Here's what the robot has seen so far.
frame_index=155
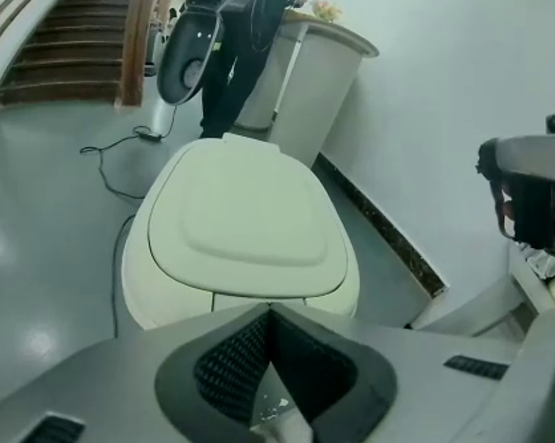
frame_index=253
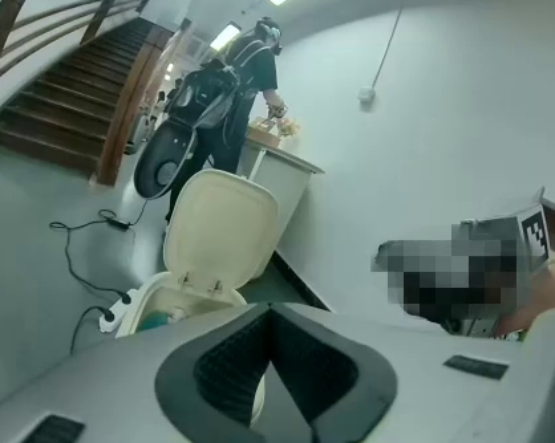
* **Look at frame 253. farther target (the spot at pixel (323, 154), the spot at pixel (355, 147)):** the spot at pixel (323, 154)
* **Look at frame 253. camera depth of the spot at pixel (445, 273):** 5.6 inches
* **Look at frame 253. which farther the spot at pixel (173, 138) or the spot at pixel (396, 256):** the spot at pixel (173, 138)
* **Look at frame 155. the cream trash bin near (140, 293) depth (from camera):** 4.5 inches
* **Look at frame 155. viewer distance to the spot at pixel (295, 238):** 7.5 inches
